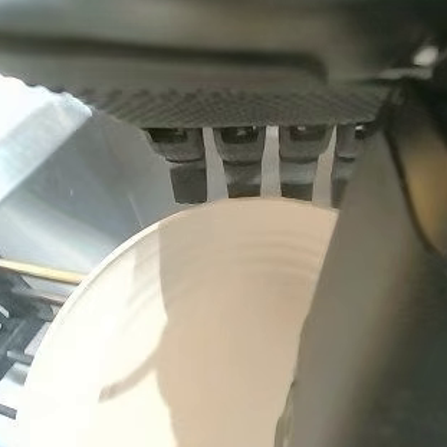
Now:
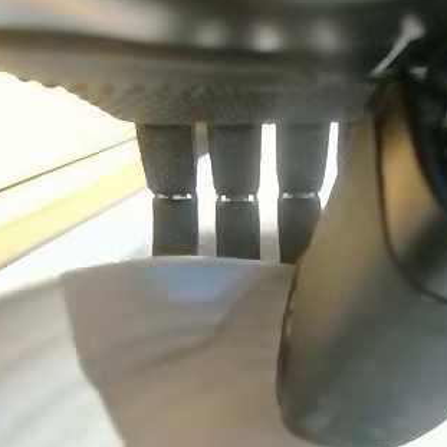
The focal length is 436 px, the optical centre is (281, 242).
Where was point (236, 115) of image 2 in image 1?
on the gripper
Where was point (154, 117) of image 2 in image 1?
on the gripper
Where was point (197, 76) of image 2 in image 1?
on the gripper
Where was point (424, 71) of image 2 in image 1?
on the gripper
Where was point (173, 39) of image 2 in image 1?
on the gripper
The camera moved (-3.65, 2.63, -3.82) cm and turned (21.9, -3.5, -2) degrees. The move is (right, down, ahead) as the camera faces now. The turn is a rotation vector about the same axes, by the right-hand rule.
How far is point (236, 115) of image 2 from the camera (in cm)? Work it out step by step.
Match in image 1: it moves with the camera, so can't triangulate
Depth by eye: about 8.0 cm
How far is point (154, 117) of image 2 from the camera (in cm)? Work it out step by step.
Match in image 1: it moves with the camera, so can't triangulate
Depth by eye: about 8.7 cm
